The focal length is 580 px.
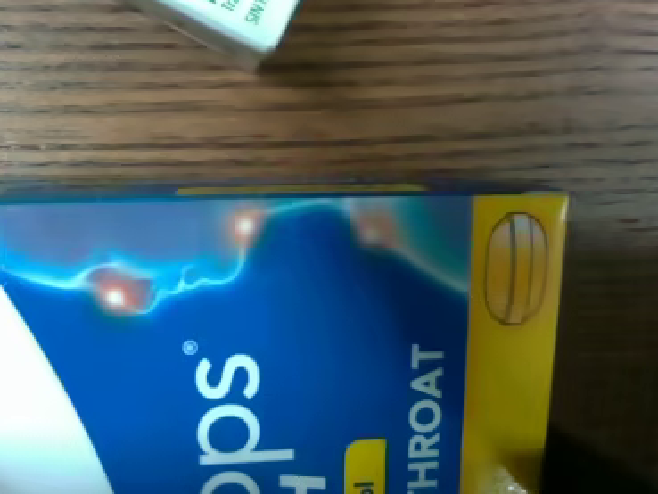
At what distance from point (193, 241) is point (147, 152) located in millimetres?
34

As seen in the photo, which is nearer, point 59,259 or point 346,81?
point 59,259

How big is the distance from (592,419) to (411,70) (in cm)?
7.3

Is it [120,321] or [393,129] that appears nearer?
[120,321]

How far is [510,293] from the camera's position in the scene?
0.074m

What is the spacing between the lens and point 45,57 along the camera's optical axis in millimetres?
85

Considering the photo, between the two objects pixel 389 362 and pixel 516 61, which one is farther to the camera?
pixel 516 61

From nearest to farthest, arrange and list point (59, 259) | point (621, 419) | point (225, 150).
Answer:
point (59, 259) < point (225, 150) < point (621, 419)

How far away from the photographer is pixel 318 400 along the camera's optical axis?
7.0 cm

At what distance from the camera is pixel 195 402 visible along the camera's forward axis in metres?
0.066

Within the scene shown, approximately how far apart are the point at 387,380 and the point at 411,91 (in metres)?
0.049

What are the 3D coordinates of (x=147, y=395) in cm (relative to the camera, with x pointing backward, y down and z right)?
(-6.5, 1.7, -2.1)

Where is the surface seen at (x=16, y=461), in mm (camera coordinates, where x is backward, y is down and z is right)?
(-63, 25, -36)

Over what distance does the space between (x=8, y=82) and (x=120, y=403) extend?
0.055m

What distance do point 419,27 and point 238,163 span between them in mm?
37

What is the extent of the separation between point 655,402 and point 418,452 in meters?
0.067

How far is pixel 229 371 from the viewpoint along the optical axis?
0.219 feet

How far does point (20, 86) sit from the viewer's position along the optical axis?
8.5cm

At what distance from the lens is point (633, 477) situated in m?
0.075

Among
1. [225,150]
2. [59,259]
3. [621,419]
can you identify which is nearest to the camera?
[59,259]

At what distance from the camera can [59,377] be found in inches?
2.46

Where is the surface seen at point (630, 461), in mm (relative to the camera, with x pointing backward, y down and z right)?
(-120, 40, 56)

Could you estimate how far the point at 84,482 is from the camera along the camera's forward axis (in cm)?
6.5
